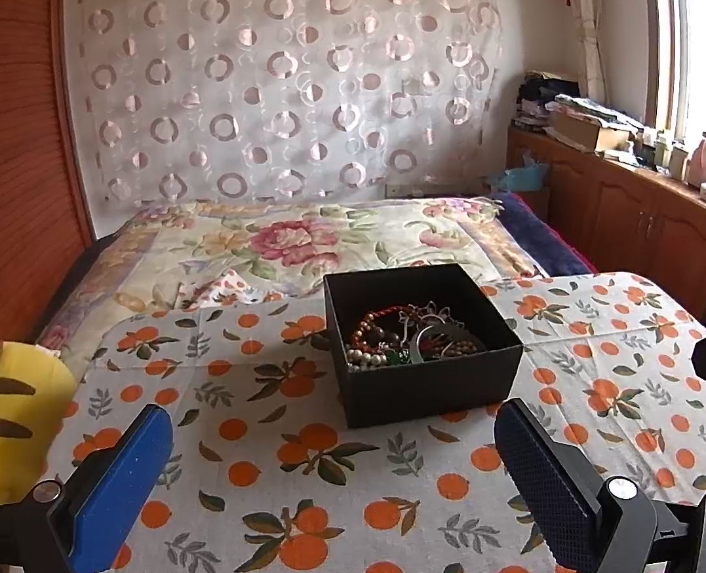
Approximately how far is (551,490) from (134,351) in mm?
375

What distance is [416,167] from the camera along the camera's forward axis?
2.18 m

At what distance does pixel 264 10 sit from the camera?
1637mm

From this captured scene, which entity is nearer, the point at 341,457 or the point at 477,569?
the point at 477,569

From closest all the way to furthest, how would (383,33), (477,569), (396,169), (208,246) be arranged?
(477,569)
(208,246)
(383,33)
(396,169)

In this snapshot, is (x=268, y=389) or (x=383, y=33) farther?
(x=383, y=33)

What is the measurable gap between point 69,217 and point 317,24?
1.49m

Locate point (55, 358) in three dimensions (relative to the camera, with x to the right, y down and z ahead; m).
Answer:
(-0.424, 0.102, 0.456)

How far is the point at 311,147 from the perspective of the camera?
80.61 inches

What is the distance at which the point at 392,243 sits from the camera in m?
1.19

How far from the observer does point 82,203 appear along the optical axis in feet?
3.59

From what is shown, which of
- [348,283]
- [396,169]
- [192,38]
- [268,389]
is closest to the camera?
[268,389]

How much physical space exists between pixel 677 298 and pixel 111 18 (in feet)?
9.33

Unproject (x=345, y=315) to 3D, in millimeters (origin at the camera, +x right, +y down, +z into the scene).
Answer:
(-6, 26, 363)

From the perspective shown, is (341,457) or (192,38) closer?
(341,457)

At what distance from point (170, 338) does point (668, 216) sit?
159.1 centimetres

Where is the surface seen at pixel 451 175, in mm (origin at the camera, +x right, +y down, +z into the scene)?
(567, -637, 2208)

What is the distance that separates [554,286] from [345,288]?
0.26 metres

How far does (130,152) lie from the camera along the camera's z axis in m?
1.86

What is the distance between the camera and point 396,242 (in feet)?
3.93

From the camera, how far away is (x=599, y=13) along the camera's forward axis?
1.51m

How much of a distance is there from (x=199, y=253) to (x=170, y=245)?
0.10 m

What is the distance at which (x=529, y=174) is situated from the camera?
1.83 m
